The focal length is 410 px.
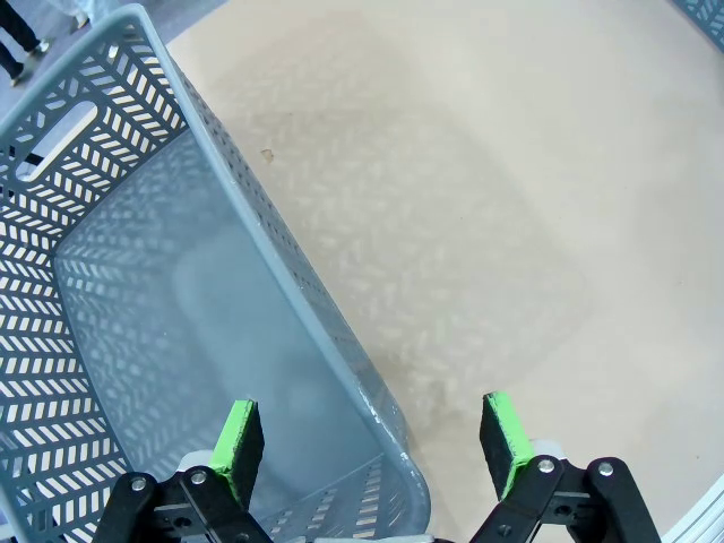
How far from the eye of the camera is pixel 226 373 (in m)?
0.25

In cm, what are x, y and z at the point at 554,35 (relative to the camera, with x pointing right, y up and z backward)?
(15.9, 19.4, -26.8)

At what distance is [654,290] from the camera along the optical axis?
226 millimetres

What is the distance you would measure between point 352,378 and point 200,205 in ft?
0.68

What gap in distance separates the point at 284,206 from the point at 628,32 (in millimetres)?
335

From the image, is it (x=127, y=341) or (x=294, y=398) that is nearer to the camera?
(x=294, y=398)

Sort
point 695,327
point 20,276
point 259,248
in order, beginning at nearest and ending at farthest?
1. point 259,248
2. point 695,327
3. point 20,276

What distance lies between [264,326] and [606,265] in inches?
8.96

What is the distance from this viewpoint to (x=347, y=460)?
23.3 cm

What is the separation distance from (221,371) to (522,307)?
0.648ft

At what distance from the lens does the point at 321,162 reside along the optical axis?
10.84 inches

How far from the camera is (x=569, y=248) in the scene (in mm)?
240

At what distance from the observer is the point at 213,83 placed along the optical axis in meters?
0.30

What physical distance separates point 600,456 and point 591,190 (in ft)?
0.58

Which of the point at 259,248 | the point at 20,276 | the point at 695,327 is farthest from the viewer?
the point at 20,276

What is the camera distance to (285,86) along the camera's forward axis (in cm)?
29.2

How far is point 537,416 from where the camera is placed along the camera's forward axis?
22.6 cm

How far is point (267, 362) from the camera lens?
25.0 cm

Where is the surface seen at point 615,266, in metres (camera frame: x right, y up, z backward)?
(0.169, 0.004, -0.233)

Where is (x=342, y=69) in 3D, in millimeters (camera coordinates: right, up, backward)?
(-14, 156, -287)

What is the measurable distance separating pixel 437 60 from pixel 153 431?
1.138ft

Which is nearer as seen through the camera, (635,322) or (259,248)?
(259,248)

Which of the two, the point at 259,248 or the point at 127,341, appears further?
the point at 127,341
